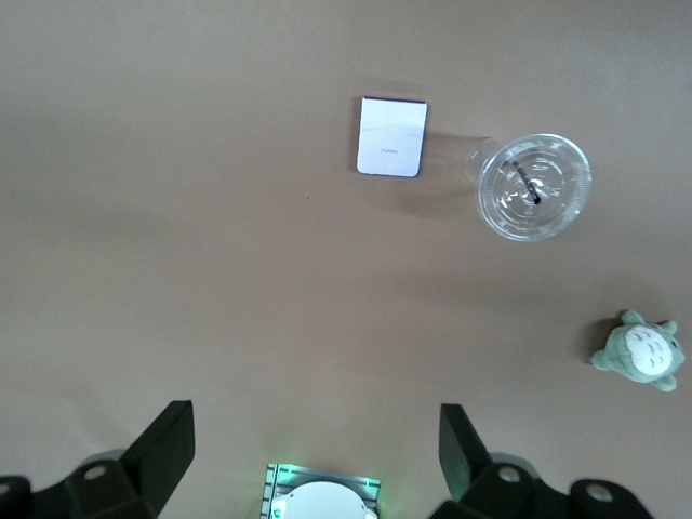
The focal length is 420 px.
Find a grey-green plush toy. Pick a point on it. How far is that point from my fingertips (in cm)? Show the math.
Where the fingertips would meet: at (321, 413), depth ≈ 16.4 cm
Grey-green plush toy: at (642, 350), depth ≈ 53.1 cm
Forward = object depth - fingertip depth = 53.1 - 16.4 = 36.7 cm
Right of the fingertips ≈ 38.8 cm
Down from the fingertips ≈ 5.5 cm
Straight-line distance = sqrt(forward^2 + right^2 + down^2) = sqrt(36.7^2 + 38.8^2 + 5.5^2) = 53.7 cm
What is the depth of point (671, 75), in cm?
46.3
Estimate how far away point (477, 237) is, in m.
0.543
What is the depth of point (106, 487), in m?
0.101
